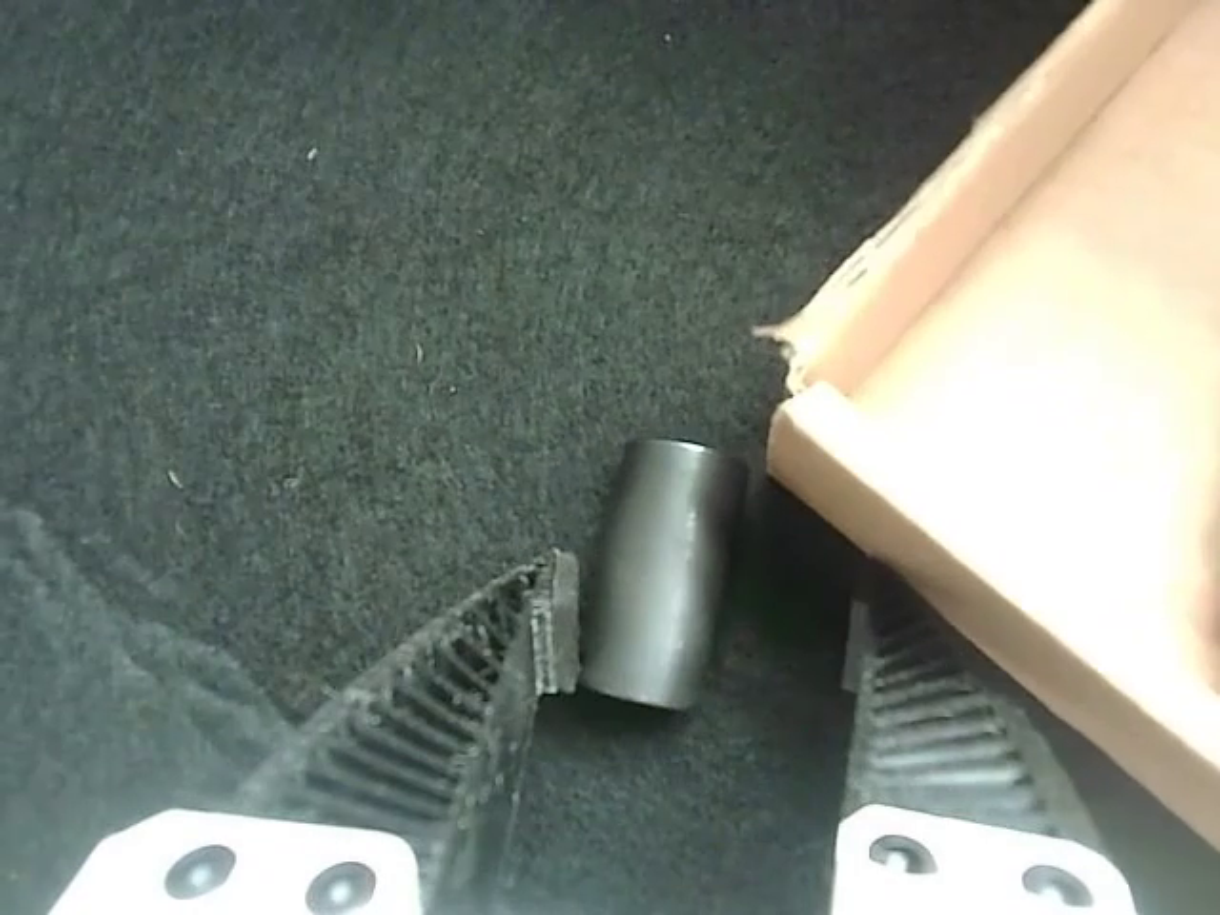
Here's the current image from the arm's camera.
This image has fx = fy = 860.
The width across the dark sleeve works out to 21 millimeters.
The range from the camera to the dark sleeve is 122 millimeters.
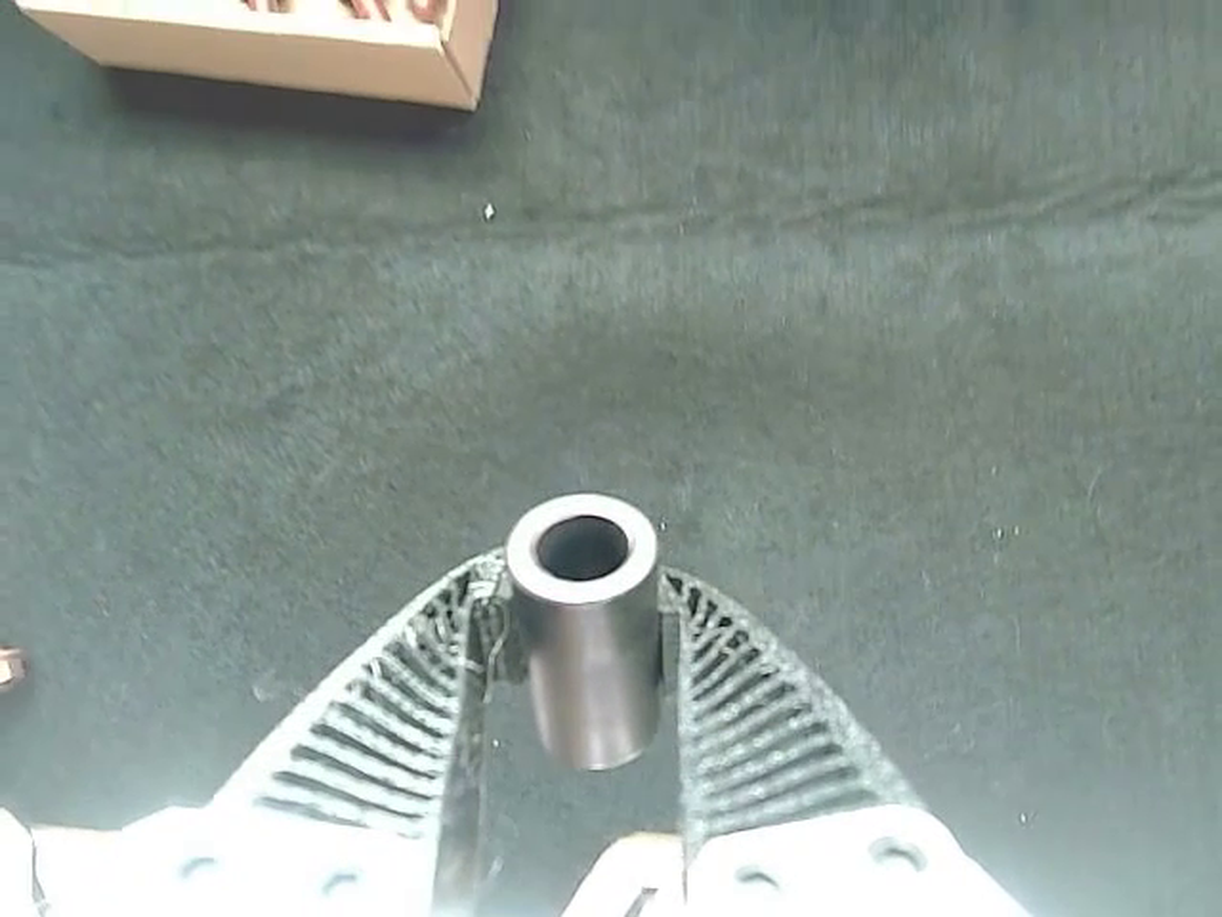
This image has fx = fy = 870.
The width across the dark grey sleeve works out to 21 millimeters.
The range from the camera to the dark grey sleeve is 115 millimeters.
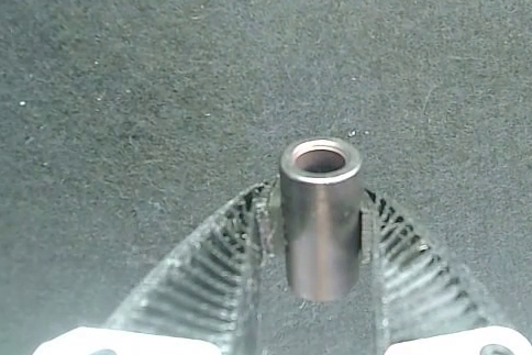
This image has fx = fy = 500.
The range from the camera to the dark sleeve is 114 millimeters.
